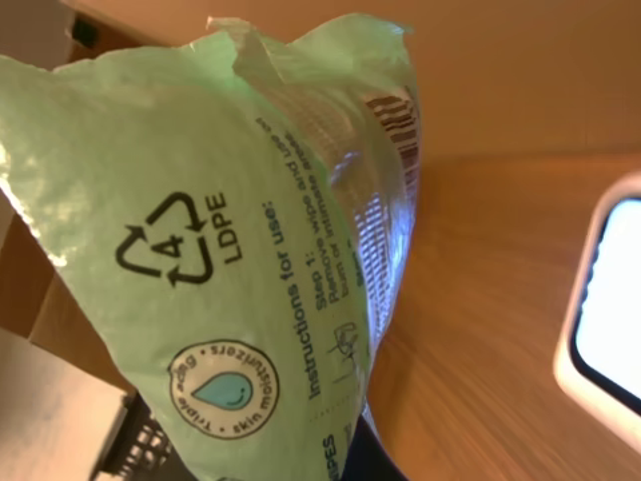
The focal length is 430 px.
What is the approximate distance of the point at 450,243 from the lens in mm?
539

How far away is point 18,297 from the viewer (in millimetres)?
1021

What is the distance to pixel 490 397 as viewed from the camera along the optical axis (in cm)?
35.1

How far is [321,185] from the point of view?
2.57 inches

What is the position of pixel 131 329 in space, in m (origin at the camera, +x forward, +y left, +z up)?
(0.053, 0.024, -0.011)

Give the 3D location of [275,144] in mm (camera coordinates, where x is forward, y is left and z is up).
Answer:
(62, 7, 14)

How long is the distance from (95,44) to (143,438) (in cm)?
80.9

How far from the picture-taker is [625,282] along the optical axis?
0.19 meters

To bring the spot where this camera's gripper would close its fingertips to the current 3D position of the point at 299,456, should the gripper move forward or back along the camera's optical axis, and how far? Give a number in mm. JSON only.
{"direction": "back", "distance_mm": 32}

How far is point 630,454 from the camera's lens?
237 mm

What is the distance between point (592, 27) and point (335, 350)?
25.7cm

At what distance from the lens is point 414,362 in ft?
1.58

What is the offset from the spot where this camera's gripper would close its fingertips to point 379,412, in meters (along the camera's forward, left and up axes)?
(0.409, -0.075, -0.162)

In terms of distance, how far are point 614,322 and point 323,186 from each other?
0.605 ft

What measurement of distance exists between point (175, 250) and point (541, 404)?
0.32 meters

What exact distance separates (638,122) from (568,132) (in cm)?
7.4

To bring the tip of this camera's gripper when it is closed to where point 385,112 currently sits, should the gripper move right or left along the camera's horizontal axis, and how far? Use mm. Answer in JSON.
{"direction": "right", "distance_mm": 20}

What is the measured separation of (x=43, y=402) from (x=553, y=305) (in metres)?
3.27

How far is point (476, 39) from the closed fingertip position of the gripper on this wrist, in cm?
30.5

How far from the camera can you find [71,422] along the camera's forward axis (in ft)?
9.04

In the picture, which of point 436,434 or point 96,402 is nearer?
point 436,434

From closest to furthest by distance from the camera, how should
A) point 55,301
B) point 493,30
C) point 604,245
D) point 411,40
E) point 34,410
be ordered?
point 604,245 → point 493,30 → point 411,40 → point 55,301 → point 34,410

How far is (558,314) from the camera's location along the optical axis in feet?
1.07

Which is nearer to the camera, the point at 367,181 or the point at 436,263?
the point at 367,181

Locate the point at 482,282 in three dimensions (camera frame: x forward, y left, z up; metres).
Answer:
(0.436, -0.157, -0.041)

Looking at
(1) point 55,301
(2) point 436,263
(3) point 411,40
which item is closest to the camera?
(3) point 411,40

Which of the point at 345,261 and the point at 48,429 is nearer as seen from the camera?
the point at 345,261
